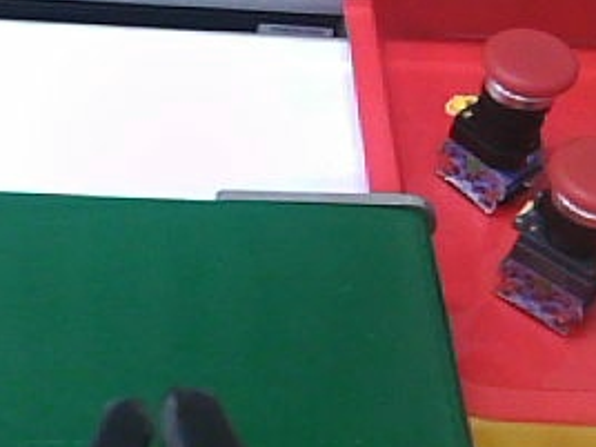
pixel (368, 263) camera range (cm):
38.2
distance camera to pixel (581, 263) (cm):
43.2
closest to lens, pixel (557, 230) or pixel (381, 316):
pixel (381, 316)
